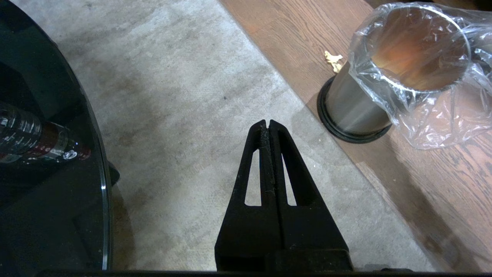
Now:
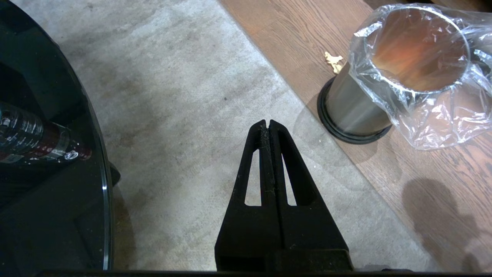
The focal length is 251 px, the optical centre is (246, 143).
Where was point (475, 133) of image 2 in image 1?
[475, 133]
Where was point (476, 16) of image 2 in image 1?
[477, 15]
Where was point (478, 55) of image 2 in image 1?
[479, 54]
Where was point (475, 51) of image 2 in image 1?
[476, 50]
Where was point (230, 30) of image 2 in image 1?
[230, 29]
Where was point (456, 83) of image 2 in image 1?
[456, 82]
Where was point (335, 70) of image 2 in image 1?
[335, 70]
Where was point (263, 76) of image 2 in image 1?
[263, 75]
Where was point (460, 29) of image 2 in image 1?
[461, 28]
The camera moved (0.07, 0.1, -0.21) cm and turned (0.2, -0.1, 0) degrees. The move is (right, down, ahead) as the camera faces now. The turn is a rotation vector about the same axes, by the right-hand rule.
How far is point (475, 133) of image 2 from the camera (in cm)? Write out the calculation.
In image 1: (475, 133)
Lens distortion: small
Without the rotation = (475, 133) rotated by (-0.2, 0.1, 0) degrees = (476, 134)
Disparity in x = 476 - 475 = 1 px, too small to triangulate
Estimated depth ~ 47.4 cm
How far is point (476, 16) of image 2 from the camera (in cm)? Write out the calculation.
In image 1: (477, 15)
Lens distortion: small
Without the rotation = (477, 15) rotated by (-0.2, 0.1, 0) degrees = (477, 16)
Disparity in x = 477 - 476 = 1 px, too small to triangulate
Estimated depth ~ 46.8 cm
